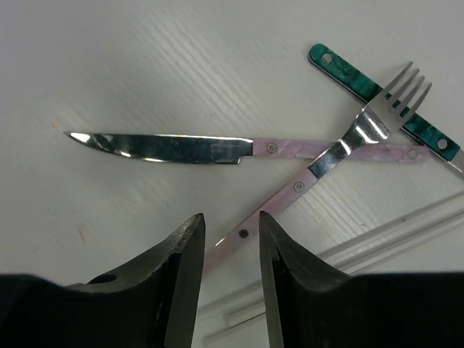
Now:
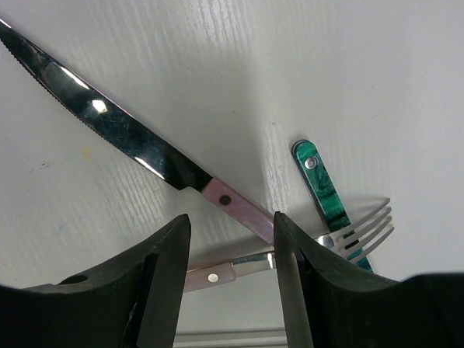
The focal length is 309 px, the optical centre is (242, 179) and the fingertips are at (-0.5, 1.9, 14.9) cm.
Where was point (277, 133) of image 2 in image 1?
[290, 54]
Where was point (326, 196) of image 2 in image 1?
[353, 78]
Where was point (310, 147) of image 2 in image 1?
[320, 47]
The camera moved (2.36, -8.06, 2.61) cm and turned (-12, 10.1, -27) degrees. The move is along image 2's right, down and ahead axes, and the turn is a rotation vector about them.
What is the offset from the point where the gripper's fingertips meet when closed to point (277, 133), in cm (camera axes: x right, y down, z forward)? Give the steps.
Same point in image 1: (290, 54)
Lens distortion: small
Without the rotation = (290, 54) rotated by (12, -10.1, 27) degrees = (310, 5)
Shift in y = 5 − 133 = -128 px
Pixels from centre = 5 − 179 = -174 px
Depth = (focal length × move down − pixels from centre × move ahead) / shift = (309 × (-8.06) − (-174) × 2.61) / (-128) = (-2490.54 − (-454.14)) / (-128) = -2036.4 / (-128) = 15.9 cm
Right of the camera = (x − centre x) × depth / focal length = (277 − 242) × 15.9 / 309 = 1.8 cm
Down from the camera = (y − centre y) × depth / focal length = (133 − 179) × 15.9 / 309 = -2.4 cm
From the fingertips = (right, down, depth) − fingertips = (1.8, -2.4, 15.9) − (-0.5, 1.9, 14.9) = (2.3, -4.3, 1.0) cm
Would the fingertips close on that exact spot? no
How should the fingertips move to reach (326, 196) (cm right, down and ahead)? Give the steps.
Same point in image 1: (353, 78)
Lens distortion: small
Without the rotation = (353, 78) rotated by (12, -10.1, 27) degrees = (351, 64)
Shift in y = 64 − 196 = -132 px
Pixels from centre = 64 − 179 = -115 px
Depth = (focal length × move down − pixels from centre × move ahead) / shift = (309 × (-8.06) − (-115) × 2.61) / (-132) = (-2490.54 − (-300.15)) / (-132) = -2190.39 / (-132) = 16.6 cm
Right of the camera = (x − centre x) × depth / focal length = (326 − 242) × 16.6 / 309 = 4.5 cm
Down from the camera = (y − centre y) × depth / focal length = (196 − 179) × 16.6 / 309 = 0.9 cm
From the fingertips = (right, down, depth) − fingertips = (4.5, 0.9, 16.6) − (-0.5, 1.9, 14.9) = (5.0, -1.0, 1.7) cm
Would the fingertips close on that exact spot? no
